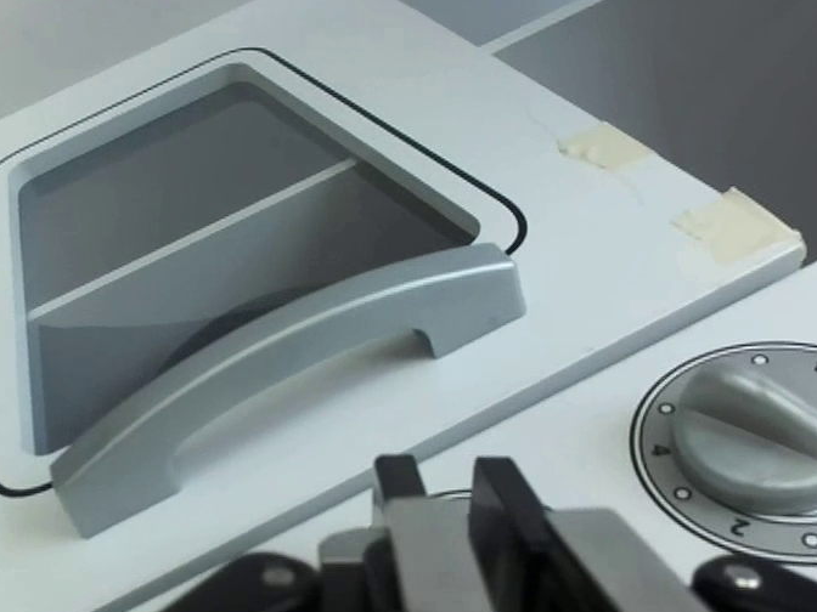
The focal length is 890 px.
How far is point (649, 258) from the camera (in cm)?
22.5
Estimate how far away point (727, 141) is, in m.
0.412
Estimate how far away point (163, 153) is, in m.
0.387
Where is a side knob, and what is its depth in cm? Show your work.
Location: (770, 428)
Edge pixels: (755, 514), (782, 374)
Size in pixels = √((782 - 755)² + (514 - 374)²) = 143 px
True size ≈ 2.9 cm
Depth = focal length × true size / size in pixels = 890 × 2.9 / 143 = 18.0 cm
